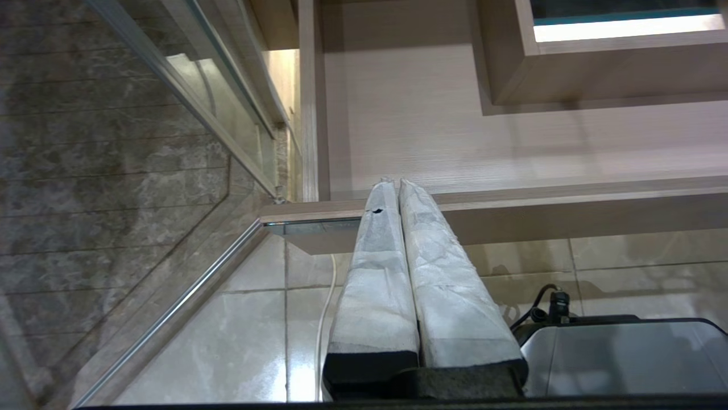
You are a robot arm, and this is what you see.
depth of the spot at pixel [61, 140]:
30.2 inches
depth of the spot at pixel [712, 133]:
20.6 inches
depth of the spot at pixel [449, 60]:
21.9 inches
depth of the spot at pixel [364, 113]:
21.2 inches
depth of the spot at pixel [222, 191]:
29.3 inches
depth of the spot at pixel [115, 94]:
31.4 inches
